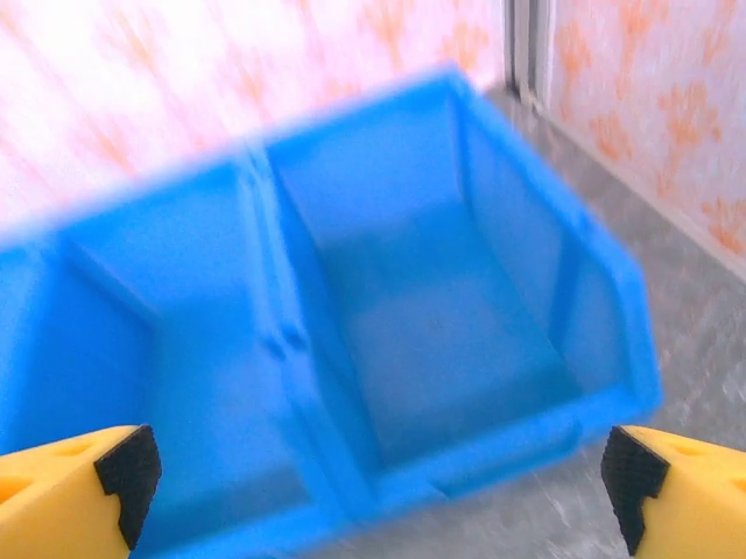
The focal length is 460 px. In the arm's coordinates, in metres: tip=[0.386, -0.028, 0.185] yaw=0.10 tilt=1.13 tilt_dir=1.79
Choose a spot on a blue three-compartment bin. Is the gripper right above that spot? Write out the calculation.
Blue three-compartment bin: pixel (364, 317)
Going straight down, the gripper lands at: (463, 558)
Offset right in the image ≈ -0.055 m
Offset up in the image ≈ 0.155 m
Image right, in the arm's axes = (cos(yaw), sin(yaw)) = (cos(0.10), sin(0.10)) = (0.995, 0.100)
Image up, in the arm's axes = (-sin(yaw), cos(yaw)) = (-0.100, 0.995)
Move = offset right × image right + offset up × image up = -0.055 × (0.995, 0.100) + 0.155 × (-0.100, 0.995) = (-0.070, 0.149) m
Target = tip + move = (0.386, -0.028) + (-0.070, 0.149) = (0.316, 0.121) m
Distance to move = √((-0.070)² + 0.149²) = 0.165 m
Lined up (within 0.02 m)? 0.165 ≥ 0.02, so no
